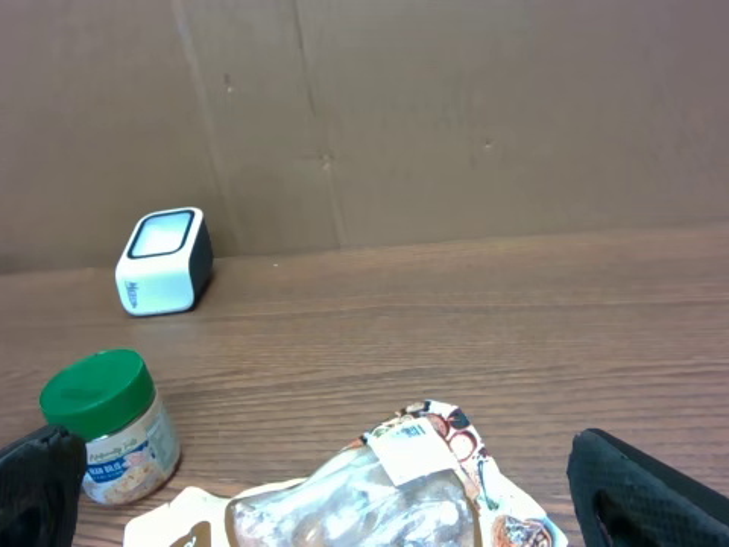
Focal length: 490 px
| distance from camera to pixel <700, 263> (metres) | 0.493 |
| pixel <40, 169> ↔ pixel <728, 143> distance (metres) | 0.867 |
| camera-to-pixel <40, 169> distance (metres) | 0.688 |
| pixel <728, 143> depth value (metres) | 0.531 |
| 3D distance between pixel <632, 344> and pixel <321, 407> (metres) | 0.250 |
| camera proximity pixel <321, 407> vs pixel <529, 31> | pixel <321, 407> |
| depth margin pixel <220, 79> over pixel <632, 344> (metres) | 0.184 |
